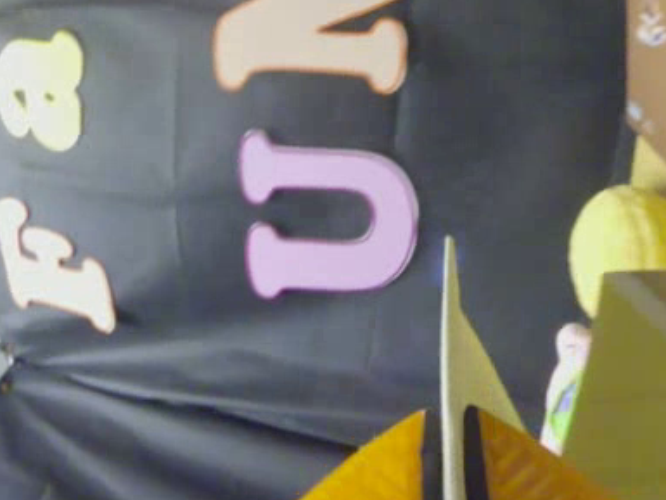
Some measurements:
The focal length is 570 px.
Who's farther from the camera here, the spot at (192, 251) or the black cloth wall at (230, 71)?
spot at (192, 251)
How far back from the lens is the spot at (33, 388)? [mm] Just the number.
1073
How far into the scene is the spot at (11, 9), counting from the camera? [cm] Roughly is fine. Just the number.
86
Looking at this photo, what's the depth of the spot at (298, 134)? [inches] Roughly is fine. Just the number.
34
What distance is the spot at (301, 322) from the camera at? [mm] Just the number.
1005
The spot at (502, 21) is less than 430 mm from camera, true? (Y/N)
N
